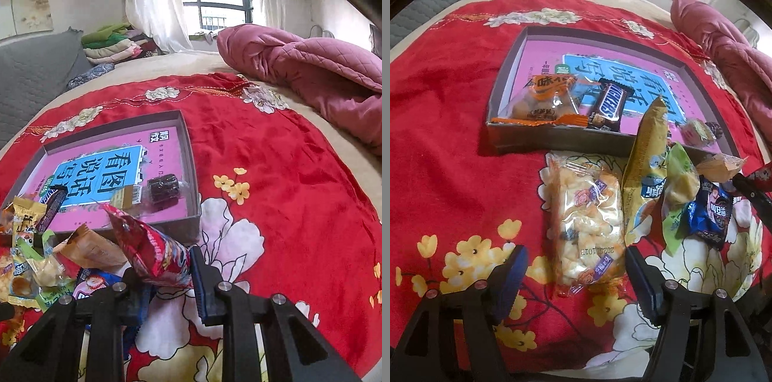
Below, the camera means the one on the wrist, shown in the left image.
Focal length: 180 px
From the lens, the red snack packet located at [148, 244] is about 0.072 metres away.
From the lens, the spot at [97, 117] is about 0.374 metres away.
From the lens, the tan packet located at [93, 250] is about 0.104 metres away.
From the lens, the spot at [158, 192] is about 0.170 metres away.
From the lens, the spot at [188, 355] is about 0.085 metres away.
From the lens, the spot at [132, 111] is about 0.365 metres away.
